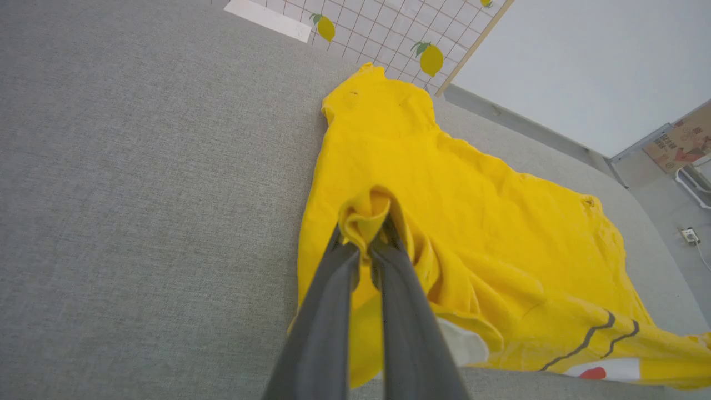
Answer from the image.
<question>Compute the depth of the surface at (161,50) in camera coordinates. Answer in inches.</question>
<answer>It's 9.9 in away.</answer>
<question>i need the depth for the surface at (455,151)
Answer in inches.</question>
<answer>About 12.7 in.</answer>
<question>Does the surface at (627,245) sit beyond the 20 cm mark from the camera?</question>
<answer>yes</answer>
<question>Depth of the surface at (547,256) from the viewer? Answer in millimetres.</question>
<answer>About 295 mm.</answer>
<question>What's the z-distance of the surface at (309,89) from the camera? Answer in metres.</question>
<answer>0.298 m, roughly.</answer>
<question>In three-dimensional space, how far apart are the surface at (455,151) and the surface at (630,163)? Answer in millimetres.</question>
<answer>Around 2331 mm, point to point.</answer>
